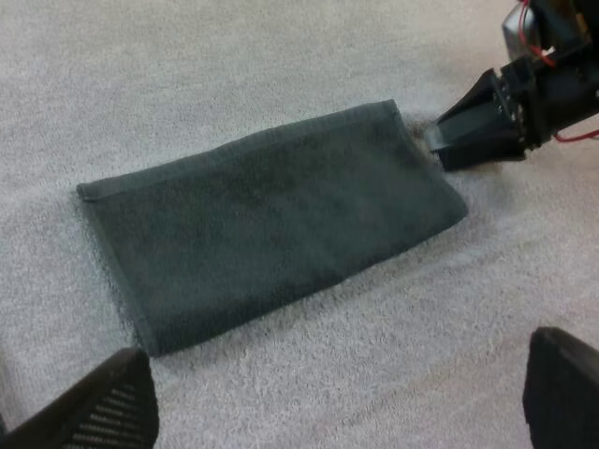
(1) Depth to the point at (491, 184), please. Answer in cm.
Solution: 42.8 centimetres.
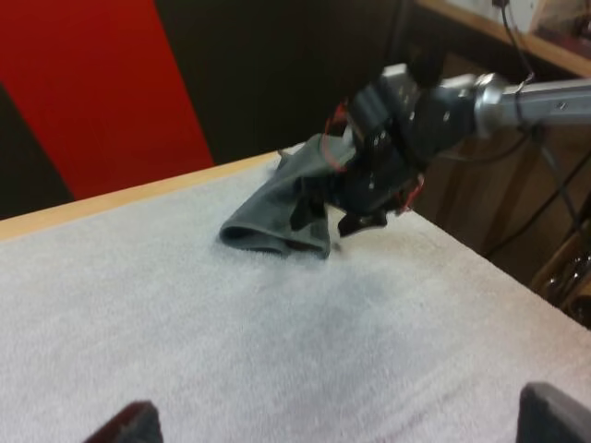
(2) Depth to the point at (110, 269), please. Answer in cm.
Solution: 48.3 centimetres.
